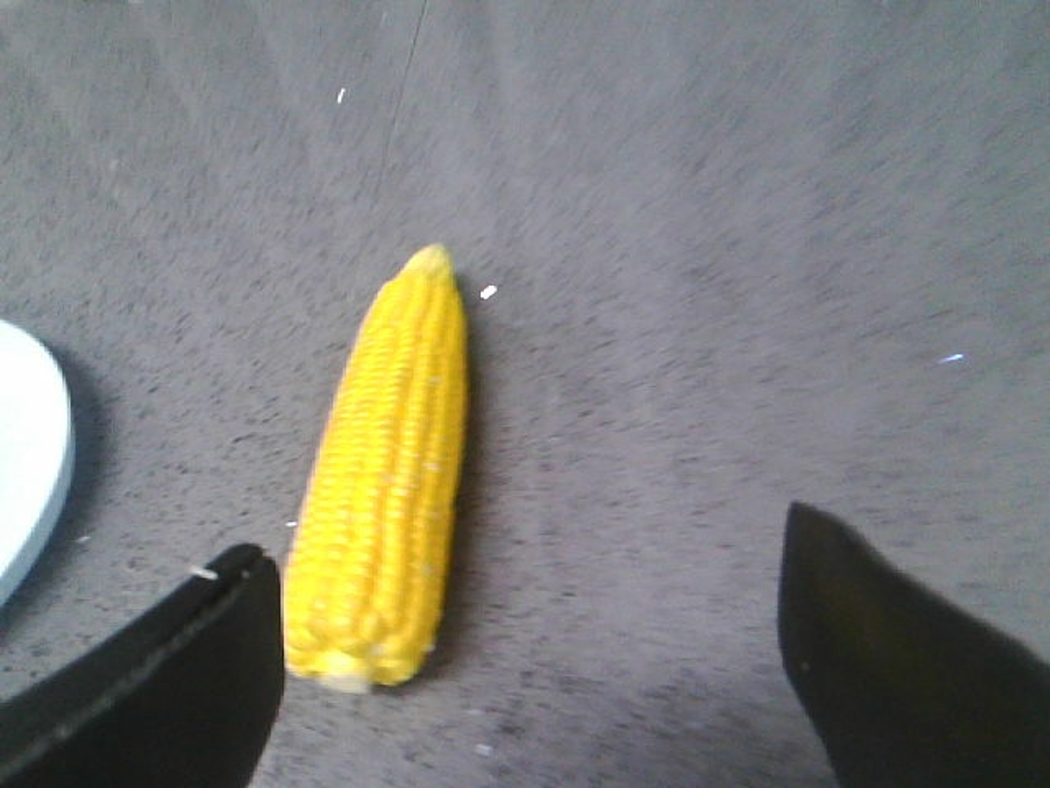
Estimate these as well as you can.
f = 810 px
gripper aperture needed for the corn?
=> 4.6 centimetres
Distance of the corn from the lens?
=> 23.1 centimetres
